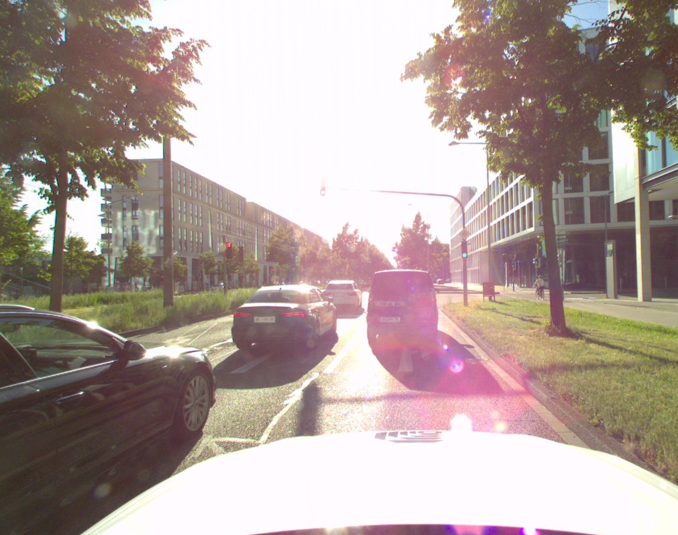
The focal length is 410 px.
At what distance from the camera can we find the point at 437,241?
64.4 meters

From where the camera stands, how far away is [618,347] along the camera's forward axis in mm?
7317

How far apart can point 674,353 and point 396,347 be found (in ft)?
17.6

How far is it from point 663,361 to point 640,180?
2232 centimetres

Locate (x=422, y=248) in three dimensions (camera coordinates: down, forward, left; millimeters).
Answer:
(-2849, 62676, -13322)

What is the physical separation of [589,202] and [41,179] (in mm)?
45190

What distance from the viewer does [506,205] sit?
55.9m

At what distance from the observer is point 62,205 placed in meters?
11.6

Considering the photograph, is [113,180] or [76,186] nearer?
[76,186]

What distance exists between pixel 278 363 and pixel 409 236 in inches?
2298

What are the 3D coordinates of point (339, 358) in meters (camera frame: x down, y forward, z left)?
(1.73, 7.99, -0.07)

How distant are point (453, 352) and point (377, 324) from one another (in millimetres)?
2000

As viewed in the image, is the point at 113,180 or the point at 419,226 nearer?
the point at 113,180

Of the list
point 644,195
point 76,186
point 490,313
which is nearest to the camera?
point 76,186

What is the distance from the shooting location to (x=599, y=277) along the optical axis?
4420 cm

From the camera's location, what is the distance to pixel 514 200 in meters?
51.0

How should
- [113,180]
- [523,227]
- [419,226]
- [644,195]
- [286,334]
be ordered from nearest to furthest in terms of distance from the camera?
1. [286,334]
2. [113,180]
3. [644,195]
4. [523,227]
5. [419,226]

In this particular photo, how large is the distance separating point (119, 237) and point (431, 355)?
292 ft

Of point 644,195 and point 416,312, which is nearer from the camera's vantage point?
point 416,312

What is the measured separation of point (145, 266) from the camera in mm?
51745

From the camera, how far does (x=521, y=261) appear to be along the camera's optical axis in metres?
52.0

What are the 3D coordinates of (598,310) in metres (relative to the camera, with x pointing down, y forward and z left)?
(2.06, 18.17, -12.54)

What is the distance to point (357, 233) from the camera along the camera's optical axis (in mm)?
65708
